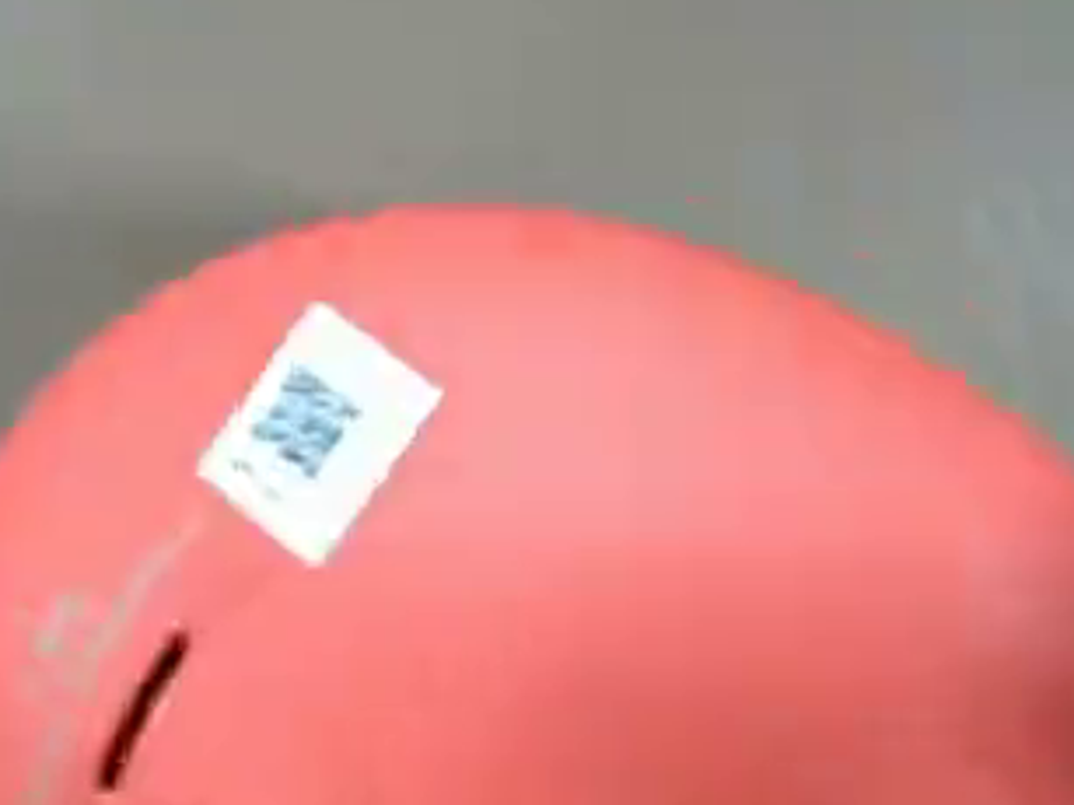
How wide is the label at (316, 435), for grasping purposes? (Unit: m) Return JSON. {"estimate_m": 0.019}
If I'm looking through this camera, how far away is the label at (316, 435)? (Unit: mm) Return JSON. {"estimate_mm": 160}
